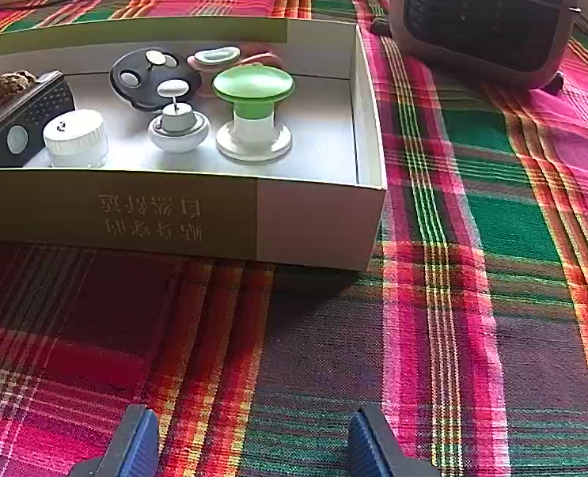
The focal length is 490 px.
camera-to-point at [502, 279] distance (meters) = 0.169
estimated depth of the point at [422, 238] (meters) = 0.181
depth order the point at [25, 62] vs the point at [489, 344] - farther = point at [25, 62]
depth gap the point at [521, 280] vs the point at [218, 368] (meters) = 0.033
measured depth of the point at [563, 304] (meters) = 0.162
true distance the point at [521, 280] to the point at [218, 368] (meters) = 0.116
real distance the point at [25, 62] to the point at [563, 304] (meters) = 0.315
